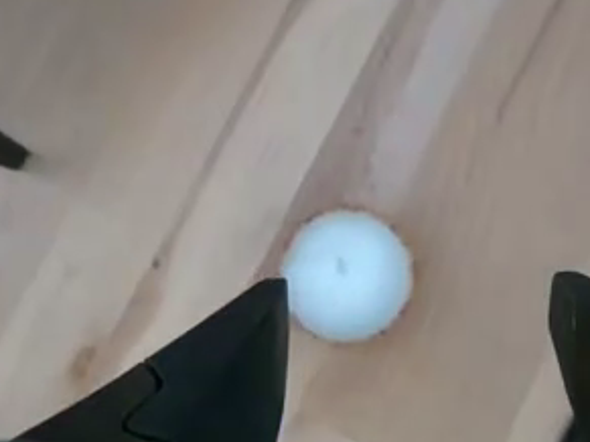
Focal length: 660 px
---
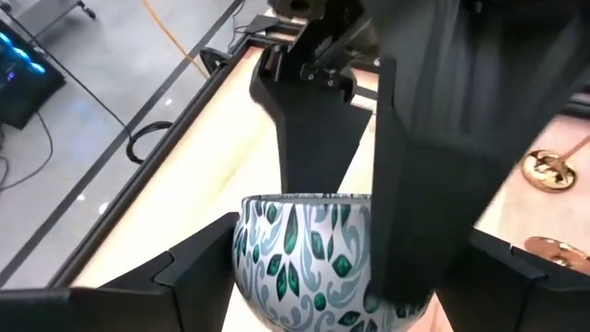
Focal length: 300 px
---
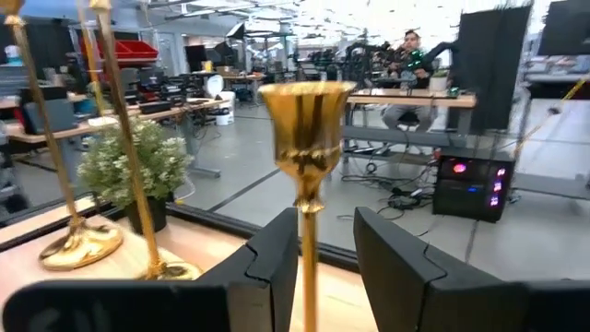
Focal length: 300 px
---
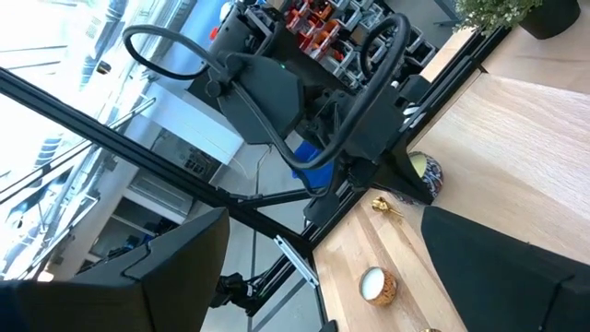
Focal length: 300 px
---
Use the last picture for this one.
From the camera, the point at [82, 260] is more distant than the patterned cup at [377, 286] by 168.3 in.
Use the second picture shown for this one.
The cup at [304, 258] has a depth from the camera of 2.7 in.
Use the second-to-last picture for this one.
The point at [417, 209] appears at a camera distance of 95.7 in.
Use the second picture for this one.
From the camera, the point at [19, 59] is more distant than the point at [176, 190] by 52.0 in.
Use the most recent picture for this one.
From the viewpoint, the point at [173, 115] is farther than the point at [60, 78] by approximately 56.8 in.
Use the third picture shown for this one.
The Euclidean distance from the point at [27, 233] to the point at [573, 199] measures 136.2 in.
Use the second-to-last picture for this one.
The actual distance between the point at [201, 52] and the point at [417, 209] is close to 172.3 in.
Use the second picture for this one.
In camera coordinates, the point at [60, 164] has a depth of 64.6 in.
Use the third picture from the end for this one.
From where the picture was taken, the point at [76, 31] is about 84.1 in away.
